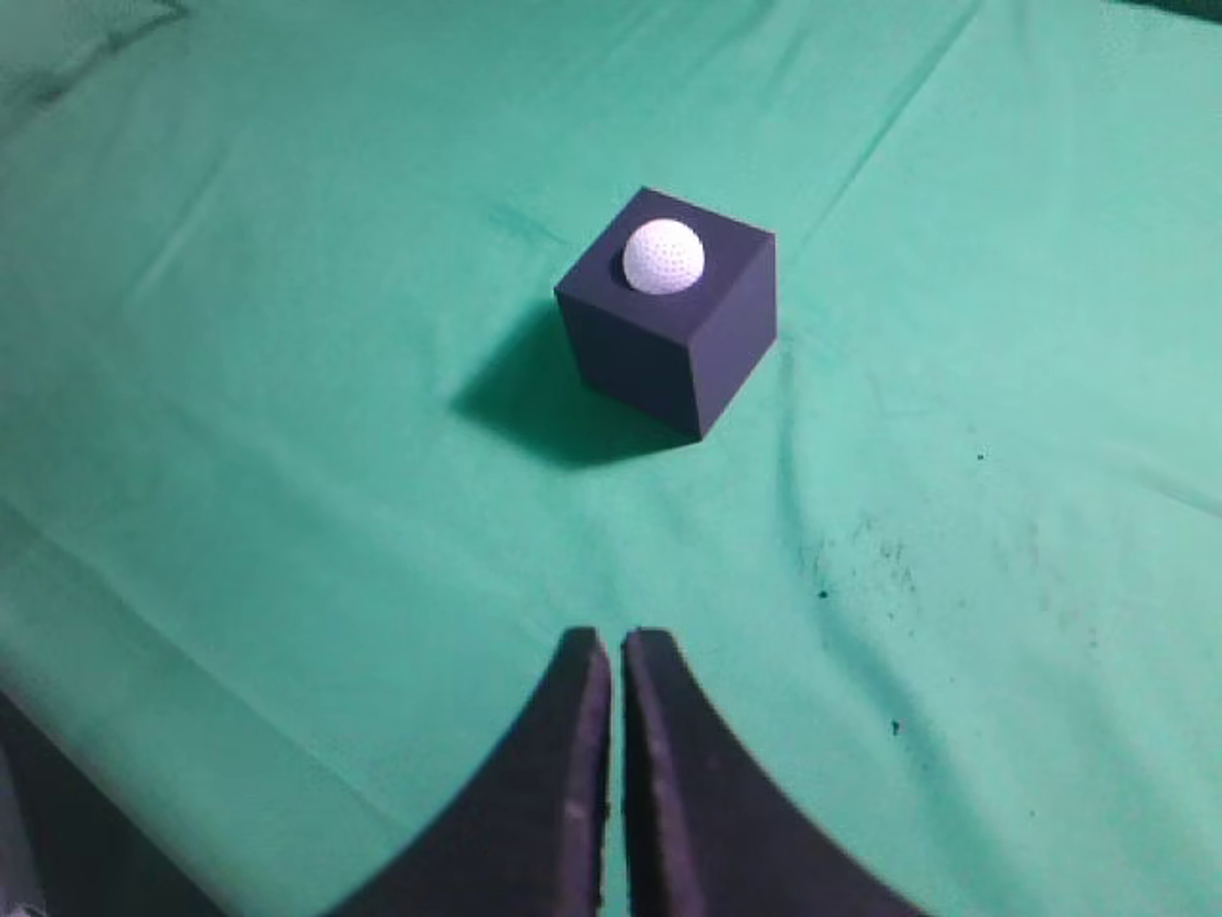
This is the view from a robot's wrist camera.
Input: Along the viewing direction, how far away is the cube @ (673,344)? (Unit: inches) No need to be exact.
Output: 17
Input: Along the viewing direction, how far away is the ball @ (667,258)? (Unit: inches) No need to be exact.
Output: 18
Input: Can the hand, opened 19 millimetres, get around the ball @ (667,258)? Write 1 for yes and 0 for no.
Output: 0
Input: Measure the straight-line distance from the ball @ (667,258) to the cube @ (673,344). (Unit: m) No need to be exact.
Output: 0.04
